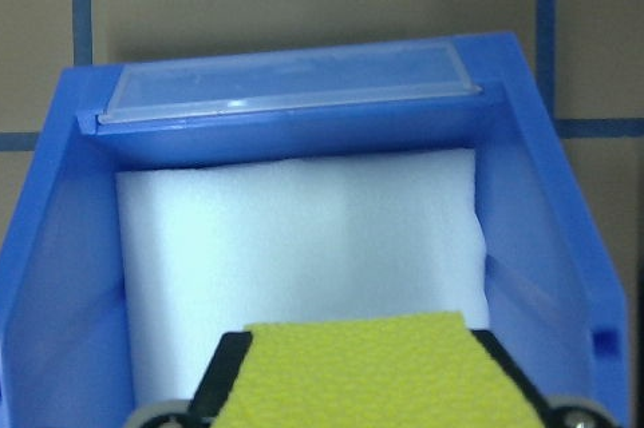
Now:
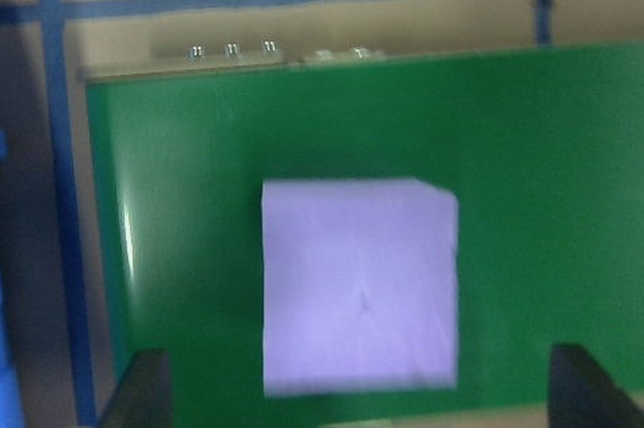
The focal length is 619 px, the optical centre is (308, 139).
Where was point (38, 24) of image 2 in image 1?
hidden
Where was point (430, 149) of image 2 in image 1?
out of view
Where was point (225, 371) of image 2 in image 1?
out of view
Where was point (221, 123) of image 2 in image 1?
out of view
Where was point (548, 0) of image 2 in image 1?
out of view
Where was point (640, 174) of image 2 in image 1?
out of view
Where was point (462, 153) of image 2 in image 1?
out of view
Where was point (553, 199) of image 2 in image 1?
out of view
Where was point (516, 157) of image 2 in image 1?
out of view
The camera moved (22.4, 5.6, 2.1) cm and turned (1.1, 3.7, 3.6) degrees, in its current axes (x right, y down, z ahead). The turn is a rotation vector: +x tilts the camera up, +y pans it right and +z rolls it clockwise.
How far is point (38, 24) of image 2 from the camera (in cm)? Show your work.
Same point in image 1: hidden, so can't triangulate
Depth by eye: about 30.5 cm
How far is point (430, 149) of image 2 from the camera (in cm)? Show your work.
Same point in image 1: out of view, so can't triangulate
Depth by eye: about 24.2 cm
